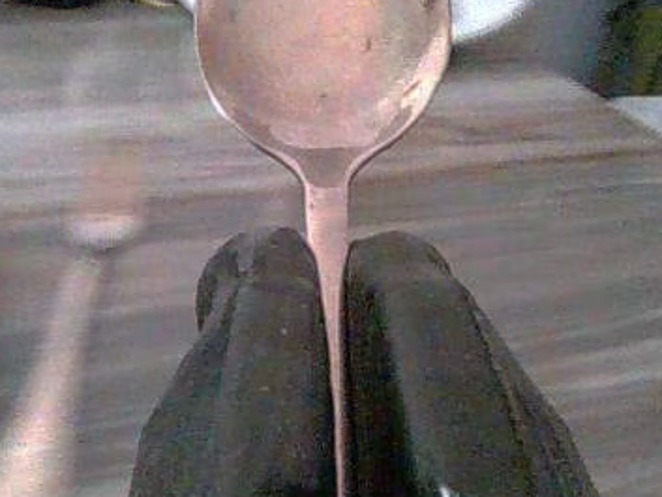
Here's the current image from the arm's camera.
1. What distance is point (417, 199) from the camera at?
Roughly 13.5 inches from the viewpoint.
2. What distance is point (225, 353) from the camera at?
Roughly 2.8 inches from the viewpoint.
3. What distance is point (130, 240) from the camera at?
Roughly 11.2 inches from the viewpoint.
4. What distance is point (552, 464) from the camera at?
Roughly 2.6 inches from the viewpoint.
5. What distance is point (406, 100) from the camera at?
Roughly 4.8 inches from the viewpoint.
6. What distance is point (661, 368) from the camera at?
Roughly 9.7 inches from the viewpoint.
